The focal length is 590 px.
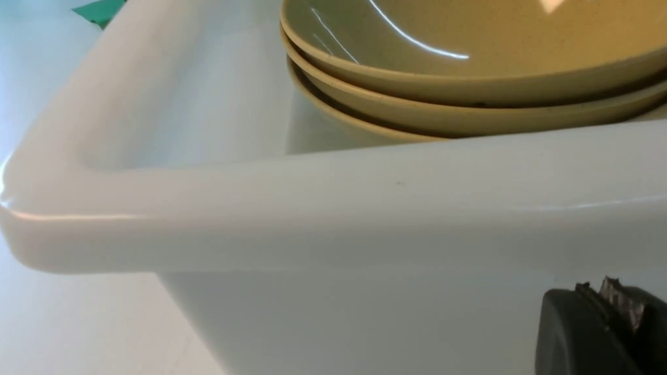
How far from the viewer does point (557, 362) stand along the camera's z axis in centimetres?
10.2

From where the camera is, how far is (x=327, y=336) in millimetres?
197

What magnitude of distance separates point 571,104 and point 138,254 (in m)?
0.18

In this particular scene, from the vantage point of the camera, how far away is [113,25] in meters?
0.23

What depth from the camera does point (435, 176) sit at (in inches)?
5.13

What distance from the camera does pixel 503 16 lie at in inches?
15.32

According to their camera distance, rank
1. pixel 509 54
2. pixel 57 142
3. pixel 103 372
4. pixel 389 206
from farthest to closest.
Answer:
pixel 509 54 → pixel 103 372 → pixel 57 142 → pixel 389 206

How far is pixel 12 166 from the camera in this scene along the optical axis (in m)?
0.16

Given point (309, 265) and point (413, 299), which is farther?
point (413, 299)

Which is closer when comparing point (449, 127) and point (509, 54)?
point (449, 127)

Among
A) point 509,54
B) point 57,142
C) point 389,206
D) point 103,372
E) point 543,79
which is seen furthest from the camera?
point 509,54

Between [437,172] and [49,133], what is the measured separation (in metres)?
0.11

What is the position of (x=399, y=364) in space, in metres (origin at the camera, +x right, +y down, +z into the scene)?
(0.023, 0.062, 0.205)

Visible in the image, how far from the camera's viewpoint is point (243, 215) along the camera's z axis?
132mm

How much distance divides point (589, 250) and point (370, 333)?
0.290 ft

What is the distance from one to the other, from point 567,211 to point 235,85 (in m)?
0.22

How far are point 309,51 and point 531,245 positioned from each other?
16.8cm

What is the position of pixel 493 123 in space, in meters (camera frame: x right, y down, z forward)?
(0.065, -0.026, 0.236)

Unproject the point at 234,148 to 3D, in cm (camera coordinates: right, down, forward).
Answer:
(-4.9, -2.0, 29.7)

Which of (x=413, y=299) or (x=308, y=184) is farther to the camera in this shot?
(x=413, y=299)

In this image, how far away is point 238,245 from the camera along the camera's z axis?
0.13 meters

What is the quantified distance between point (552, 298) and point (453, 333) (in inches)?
3.25

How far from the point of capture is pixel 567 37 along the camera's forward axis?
1.188 ft
